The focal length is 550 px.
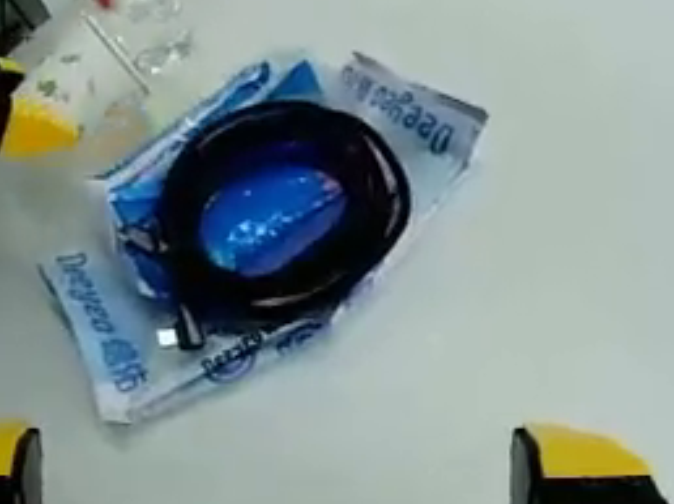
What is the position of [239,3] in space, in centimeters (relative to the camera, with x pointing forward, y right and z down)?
(41.6, -7.7, -20.4)

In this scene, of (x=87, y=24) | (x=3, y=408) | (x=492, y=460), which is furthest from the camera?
(x=87, y=24)

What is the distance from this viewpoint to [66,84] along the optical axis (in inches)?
10.67

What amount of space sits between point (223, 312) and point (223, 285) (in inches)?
0.42

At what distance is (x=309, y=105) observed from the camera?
0.266 meters

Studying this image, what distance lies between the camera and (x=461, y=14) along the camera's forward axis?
33.8 centimetres

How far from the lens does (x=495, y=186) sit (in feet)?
0.825

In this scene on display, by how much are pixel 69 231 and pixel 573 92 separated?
29.9 cm

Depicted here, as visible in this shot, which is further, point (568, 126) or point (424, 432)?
point (568, 126)

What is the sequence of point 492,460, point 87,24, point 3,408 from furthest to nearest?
point 87,24 → point 3,408 → point 492,460

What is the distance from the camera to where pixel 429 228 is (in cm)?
24.5

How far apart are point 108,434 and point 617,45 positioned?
344 millimetres

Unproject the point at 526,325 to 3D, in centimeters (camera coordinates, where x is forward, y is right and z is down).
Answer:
(20.9, 7.5, 3.0)

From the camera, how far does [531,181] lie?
24.8cm

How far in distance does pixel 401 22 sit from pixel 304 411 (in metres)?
0.262

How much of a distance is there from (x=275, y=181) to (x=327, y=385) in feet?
0.326

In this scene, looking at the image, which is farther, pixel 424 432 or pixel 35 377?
pixel 35 377

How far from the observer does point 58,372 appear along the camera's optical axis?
24.1 cm

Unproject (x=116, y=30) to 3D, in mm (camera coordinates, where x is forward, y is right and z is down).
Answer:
(341, -153, -154)

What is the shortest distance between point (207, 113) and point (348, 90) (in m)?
0.080

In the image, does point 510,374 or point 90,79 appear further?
point 90,79

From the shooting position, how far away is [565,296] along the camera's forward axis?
0.691 feet

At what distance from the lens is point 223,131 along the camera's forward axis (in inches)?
10.29
